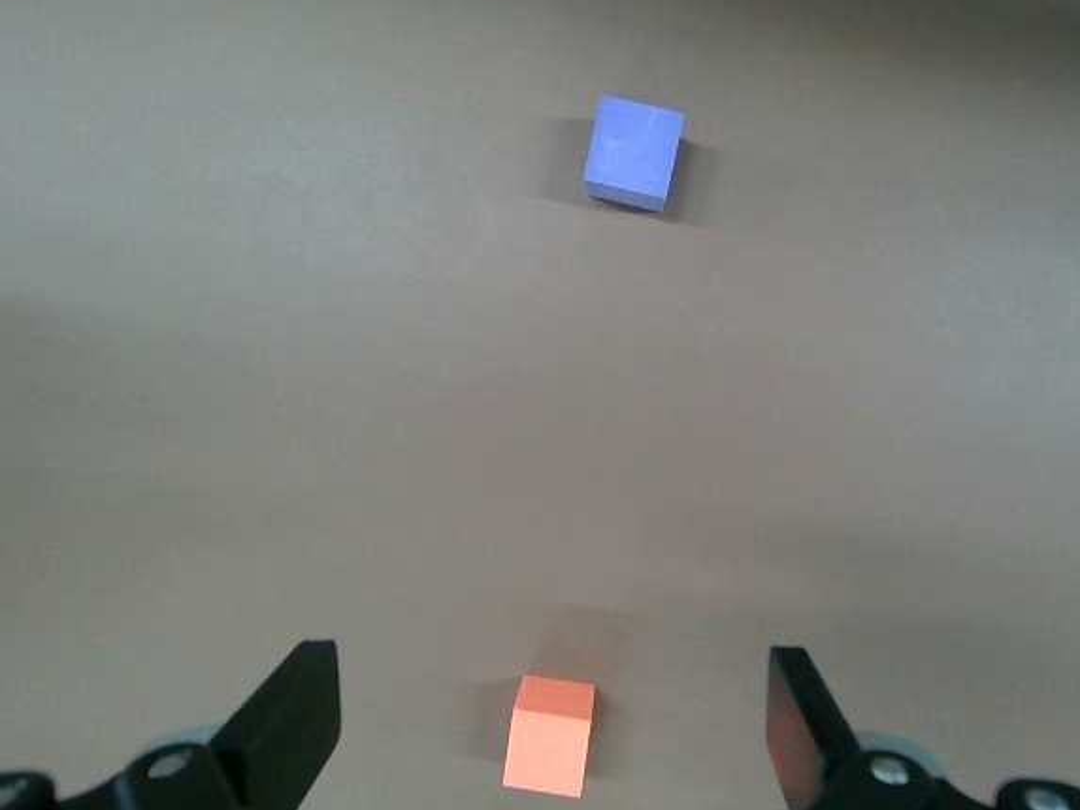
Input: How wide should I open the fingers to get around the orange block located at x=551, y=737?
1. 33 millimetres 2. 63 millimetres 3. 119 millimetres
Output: 2. 63 millimetres
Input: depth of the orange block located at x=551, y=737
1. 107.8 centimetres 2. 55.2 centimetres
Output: 2. 55.2 centimetres
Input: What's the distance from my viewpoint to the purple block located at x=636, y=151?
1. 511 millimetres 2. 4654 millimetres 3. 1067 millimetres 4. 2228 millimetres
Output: 1. 511 millimetres
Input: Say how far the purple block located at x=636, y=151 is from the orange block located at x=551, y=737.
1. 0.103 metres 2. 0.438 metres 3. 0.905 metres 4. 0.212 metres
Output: 2. 0.438 metres
